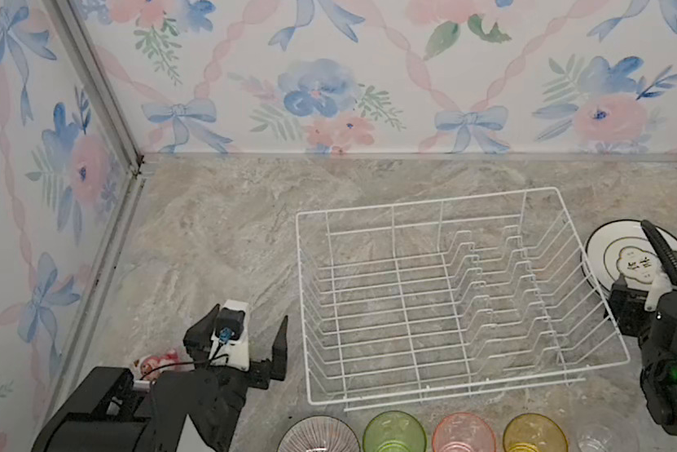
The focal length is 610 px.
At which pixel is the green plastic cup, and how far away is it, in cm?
(395, 441), 86.3 cm
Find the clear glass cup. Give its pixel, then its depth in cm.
(601, 447), 86.6 cm
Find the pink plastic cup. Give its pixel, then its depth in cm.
(464, 445), 86.3 cm
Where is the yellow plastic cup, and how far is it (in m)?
(535, 445), 0.858 m
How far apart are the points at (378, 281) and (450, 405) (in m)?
0.244
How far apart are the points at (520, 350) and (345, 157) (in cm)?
52.9
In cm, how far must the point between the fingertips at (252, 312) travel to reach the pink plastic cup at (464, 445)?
35.9
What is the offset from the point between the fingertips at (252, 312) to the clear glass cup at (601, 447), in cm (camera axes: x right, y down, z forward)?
50.2, 18.9, -2.0
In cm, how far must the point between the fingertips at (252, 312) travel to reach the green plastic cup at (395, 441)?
27.7
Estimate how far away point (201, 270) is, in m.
1.059
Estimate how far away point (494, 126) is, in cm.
121.5
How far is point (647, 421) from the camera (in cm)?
89.6
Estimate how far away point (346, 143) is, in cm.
124.6
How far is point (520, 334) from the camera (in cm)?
98.1
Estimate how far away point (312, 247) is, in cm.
109.0
